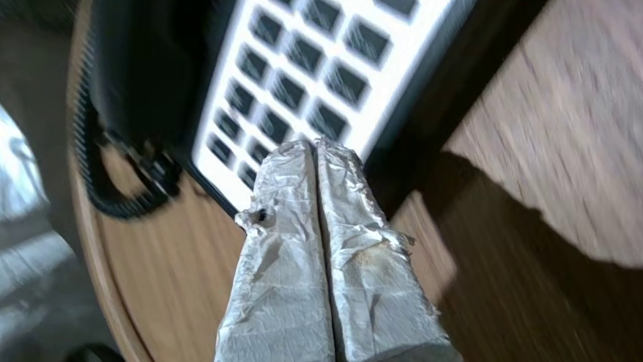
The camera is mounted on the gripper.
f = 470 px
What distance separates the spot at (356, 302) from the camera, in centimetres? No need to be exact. around 8 centimetres
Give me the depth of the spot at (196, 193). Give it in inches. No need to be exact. around 10 inches
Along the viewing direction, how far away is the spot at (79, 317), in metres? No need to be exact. around 0.57 metres
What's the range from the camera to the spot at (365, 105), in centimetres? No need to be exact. around 15 centimetres
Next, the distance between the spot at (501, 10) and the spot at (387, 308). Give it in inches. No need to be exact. around 4 inches
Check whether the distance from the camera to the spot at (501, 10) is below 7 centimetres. nope
